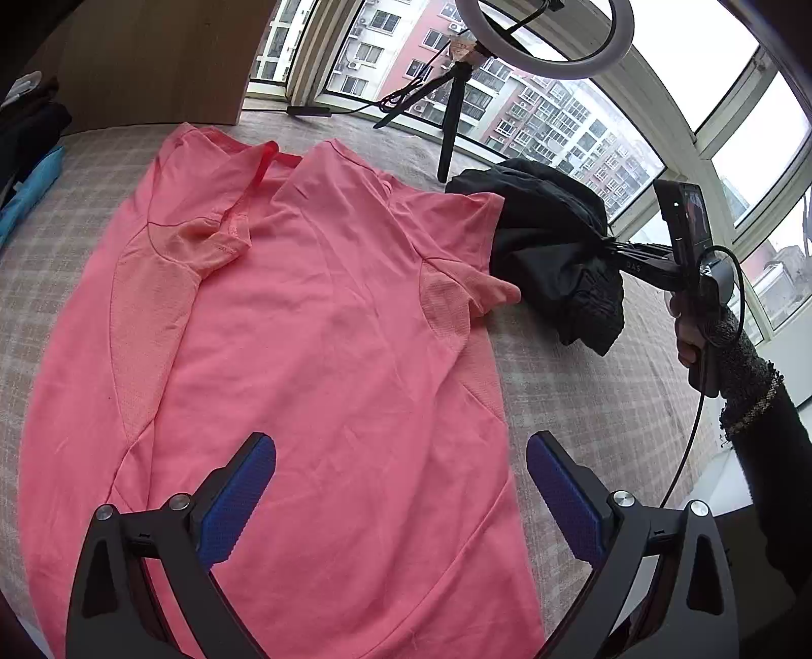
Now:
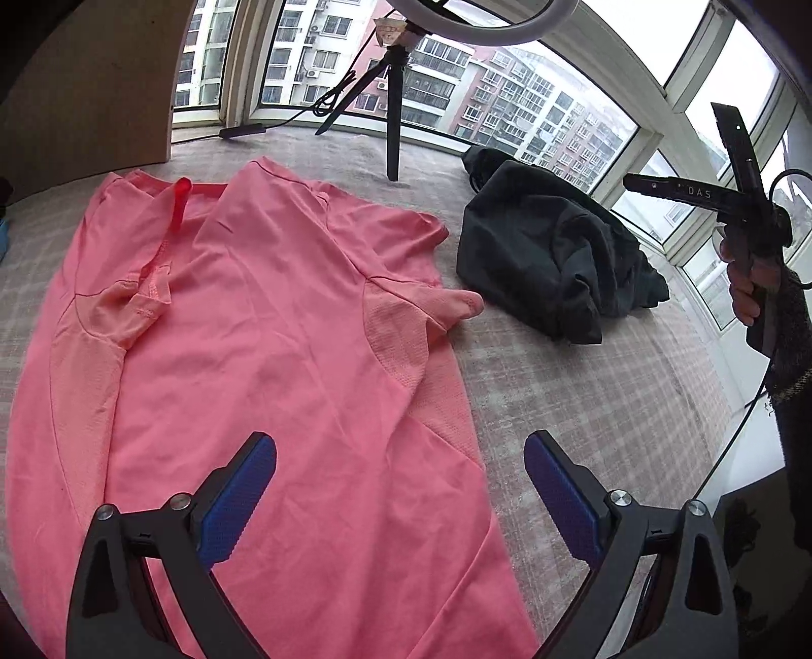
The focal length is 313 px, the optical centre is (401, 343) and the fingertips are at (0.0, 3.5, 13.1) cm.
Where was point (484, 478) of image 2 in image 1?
[507, 436]
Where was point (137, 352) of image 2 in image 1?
[212, 283]
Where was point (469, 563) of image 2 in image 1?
[489, 508]
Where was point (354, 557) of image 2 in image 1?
[396, 487]
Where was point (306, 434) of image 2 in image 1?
[367, 374]
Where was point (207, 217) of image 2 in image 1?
[286, 181]
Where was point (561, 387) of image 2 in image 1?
[569, 381]
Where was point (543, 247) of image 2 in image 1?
[565, 261]
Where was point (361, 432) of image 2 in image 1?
[413, 380]
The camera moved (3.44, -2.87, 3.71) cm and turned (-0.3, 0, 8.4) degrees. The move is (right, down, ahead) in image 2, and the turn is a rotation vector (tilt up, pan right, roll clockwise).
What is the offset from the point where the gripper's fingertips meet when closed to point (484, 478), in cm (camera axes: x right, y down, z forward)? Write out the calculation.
Same point in image 1: (507, 436)
Lens distortion: too large to triangulate
Depth by eye ~ 17.7 cm
Right of the camera ~ 5.1 cm
Down from the camera ~ 8.4 cm
Offset = (right, down, depth) - fingertips = (5.1, 8.4, 17.7) - (0.0, 3.5, 13.1) = (5.1, 4.9, 4.6) cm
Is that point where the fingertips would close? no
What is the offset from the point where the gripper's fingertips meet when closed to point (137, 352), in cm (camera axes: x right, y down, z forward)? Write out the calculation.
Same point in image 1: (212, 283)
Lens distortion: too large to triangulate
Depth by eye ~ 14.8 cm
Right of the camera ~ -17.1 cm
Down from the camera ~ 0.6 cm
Offset = (right, down, depth) - fingertips = (-17.1, 0.6, 14.8) - (0.0, 3.5, 13.1) = (-17.1, -2.9, 1.7) cm
Is that point where the fingertips would close? no
